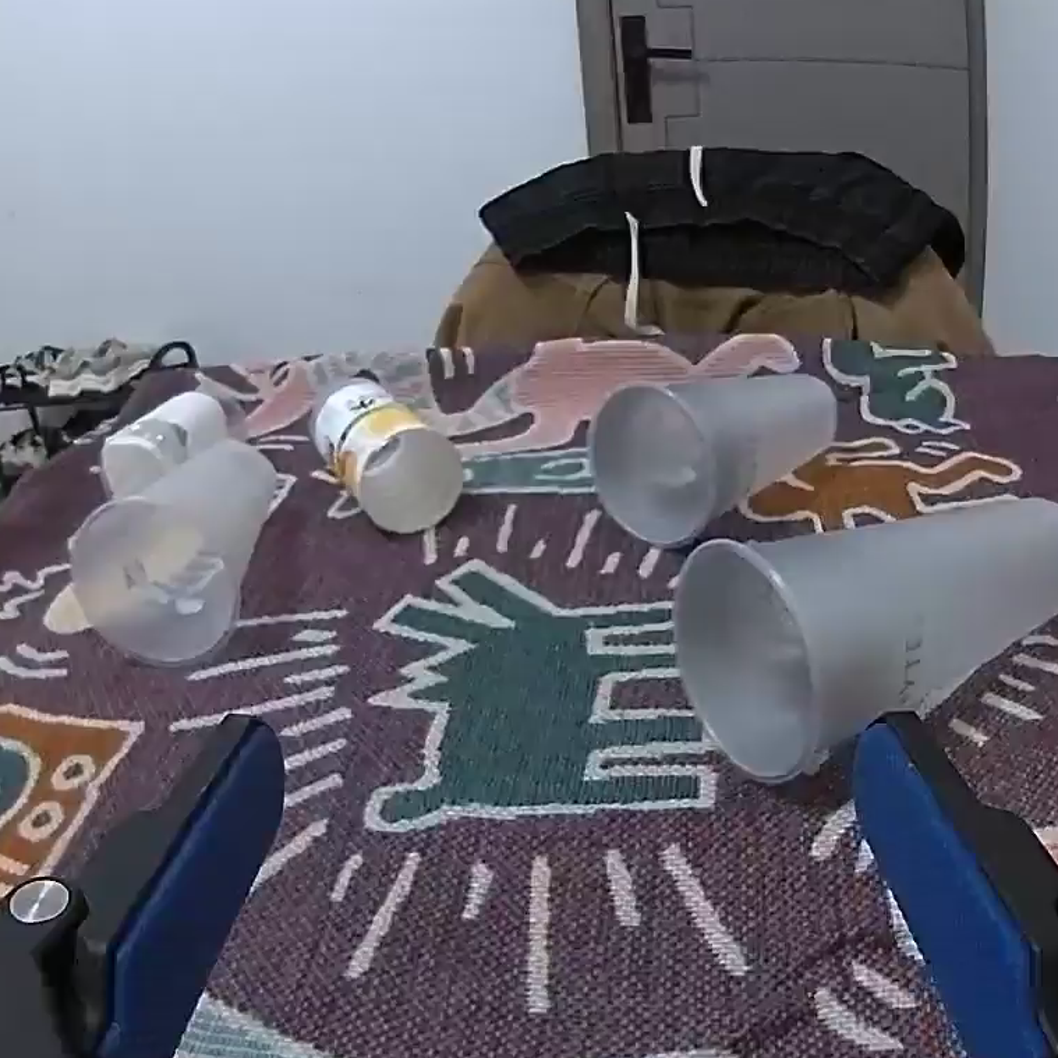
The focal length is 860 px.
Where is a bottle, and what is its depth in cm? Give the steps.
Location: (393, 464)
Edge pixels: (353, 497), (417, 416)
Apparent span = √((417 - 353)² + (497 - 416)²) = 103 px
Actual span ≈ 5.6 cm
Depth = focal length · actual span / apparent span = 860 · 5.6 / 103 = 46.8 cm
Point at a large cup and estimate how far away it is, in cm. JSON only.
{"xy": [818, 634], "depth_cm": 25.1}
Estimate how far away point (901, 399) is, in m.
0.580
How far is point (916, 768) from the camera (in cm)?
9.7
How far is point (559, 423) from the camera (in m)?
0.607
